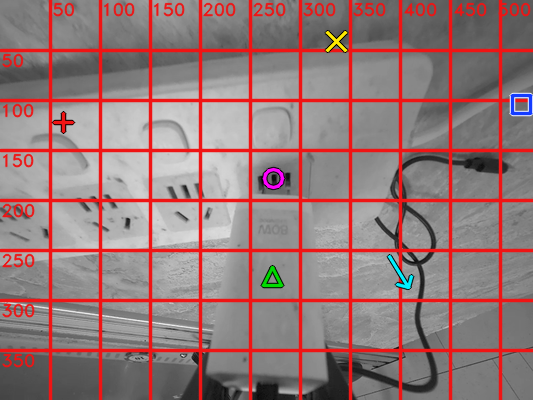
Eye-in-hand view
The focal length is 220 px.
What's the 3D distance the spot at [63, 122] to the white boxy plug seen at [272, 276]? The estimated distance from the white boxy plug seen at [272, 276] to the spot at [63, 122] is 9.4 centimeters.
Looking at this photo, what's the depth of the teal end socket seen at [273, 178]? The camera sees the teal end socket seen at [273, 178] at a depth of 11.0 centimeters.
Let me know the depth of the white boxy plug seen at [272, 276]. The white boxy plug seen at [272, 276] is at a depth of 7.5 centimeters.
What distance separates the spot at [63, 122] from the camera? Judging by eye, the spot at [63, 122] is 8.7 centimeters from the camera.
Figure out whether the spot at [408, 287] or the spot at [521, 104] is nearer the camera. In the comparison between the spot at [521, 104] and the spot at [408, 287], the closer to the camera is the spot at [521, 104].
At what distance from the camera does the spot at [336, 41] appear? In this image, the depth of the spot at [336, 41] is roughly 10.2 centimeters.
